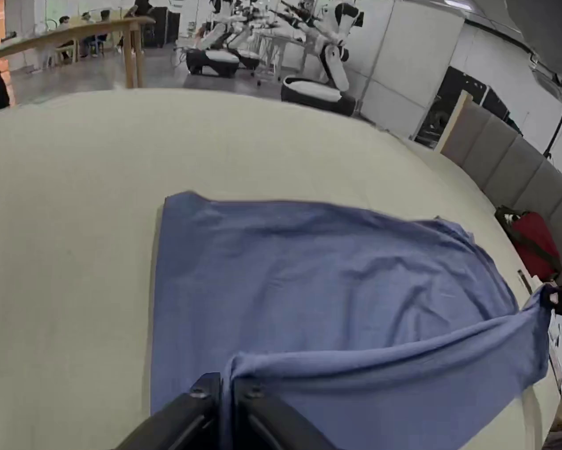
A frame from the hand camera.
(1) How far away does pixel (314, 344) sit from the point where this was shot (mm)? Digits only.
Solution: 181
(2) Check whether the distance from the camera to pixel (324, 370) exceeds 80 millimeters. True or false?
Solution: true
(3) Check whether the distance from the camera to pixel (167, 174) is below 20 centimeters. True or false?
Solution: false
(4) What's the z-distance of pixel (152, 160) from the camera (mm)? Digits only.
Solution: 348
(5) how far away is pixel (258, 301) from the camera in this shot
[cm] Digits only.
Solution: 19.5
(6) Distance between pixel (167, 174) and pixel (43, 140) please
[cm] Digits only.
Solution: 33.1
